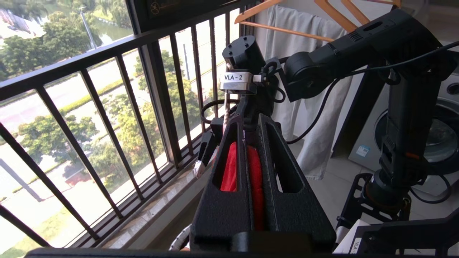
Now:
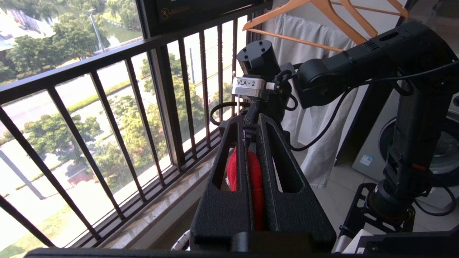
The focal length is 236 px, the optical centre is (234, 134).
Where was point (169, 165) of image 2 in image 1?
[165, 162]
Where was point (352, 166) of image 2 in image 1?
[349, 157]
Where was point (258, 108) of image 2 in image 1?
[247, 102]
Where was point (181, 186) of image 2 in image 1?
[179, 183]
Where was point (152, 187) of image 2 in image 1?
[150, 185]
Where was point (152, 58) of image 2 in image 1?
[144, 55]
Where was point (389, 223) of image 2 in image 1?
[386, 212]
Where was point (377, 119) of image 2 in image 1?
[372, 109]
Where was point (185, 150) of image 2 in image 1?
[181, 147]
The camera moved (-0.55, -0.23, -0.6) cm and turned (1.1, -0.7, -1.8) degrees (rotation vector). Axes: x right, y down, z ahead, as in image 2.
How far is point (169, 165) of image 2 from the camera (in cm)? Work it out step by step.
Same point in image 1: (165, 162)
Lens distortion: small
Corrected for the turn = (165, 162) rotated by (-1.1, 0.7, 1.8) degrees = (167, 164)
Disparity in x = 167 − 169 = -2 px, too small to triangulate
Estimated depth ≈ 134.3 cm
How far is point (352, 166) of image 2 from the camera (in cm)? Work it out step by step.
Same point in image 1: (349, 157)
Lens distortion: small
Corrected for the turn = (349, 157) rotated by (-1.1, 0.7, 1.8) degrees = (352, 165)
Disparity in y = 165 − 166 = -1 px, too small to triangulate
Estimated depth ≈ 173.5 cm
